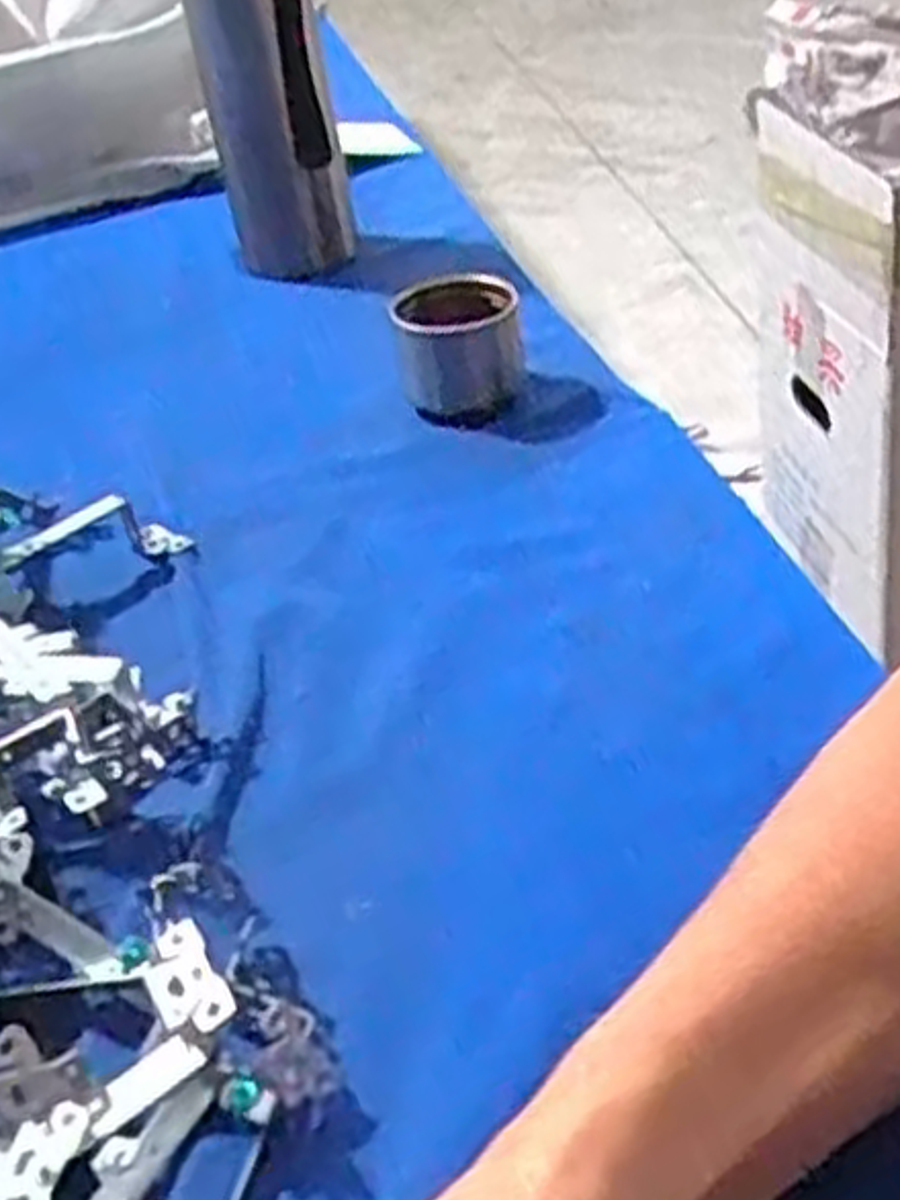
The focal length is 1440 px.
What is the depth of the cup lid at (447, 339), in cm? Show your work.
Edges: (456, 273), (456, 423)
True size ≈ 7.6 cm
Apparent size = 423 − 273 = 150 px
Depth = focal length × true size / apparent size = 1440 × 7.6 / 150 = 73.0 cm
